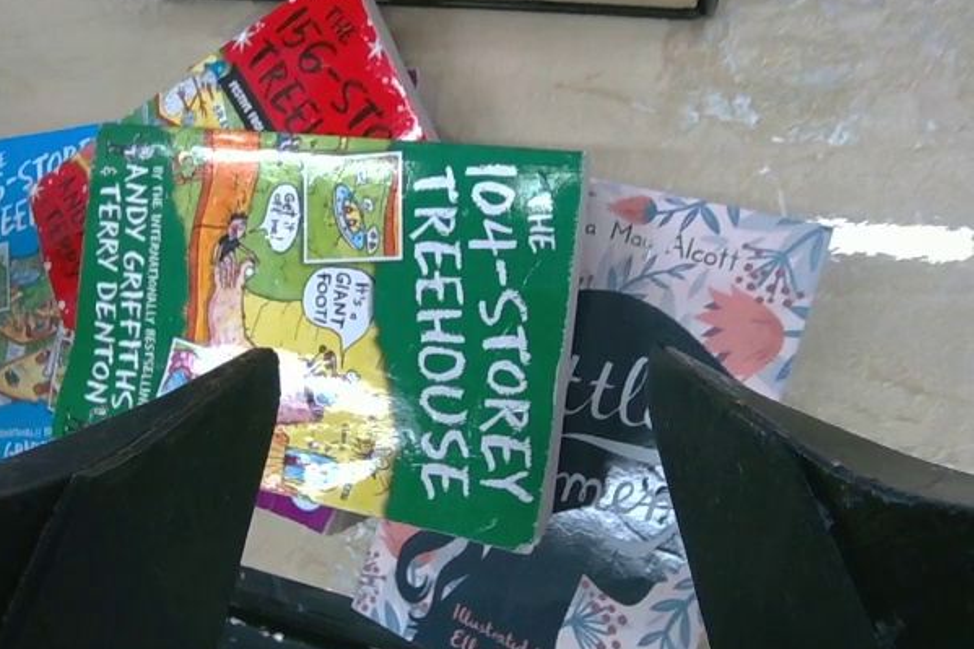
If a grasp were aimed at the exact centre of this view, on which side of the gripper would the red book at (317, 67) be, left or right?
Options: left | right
left
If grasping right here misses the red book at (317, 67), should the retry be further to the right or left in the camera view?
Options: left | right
left
